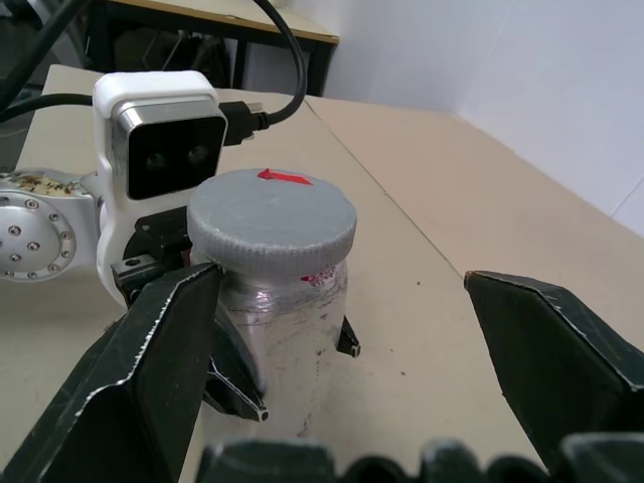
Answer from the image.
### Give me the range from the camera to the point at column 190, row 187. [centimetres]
17 centimetres

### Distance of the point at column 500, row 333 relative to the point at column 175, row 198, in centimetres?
14 centimetres

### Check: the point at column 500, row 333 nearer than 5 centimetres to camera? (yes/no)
No

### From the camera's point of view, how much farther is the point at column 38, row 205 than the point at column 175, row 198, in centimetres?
3 centimetres

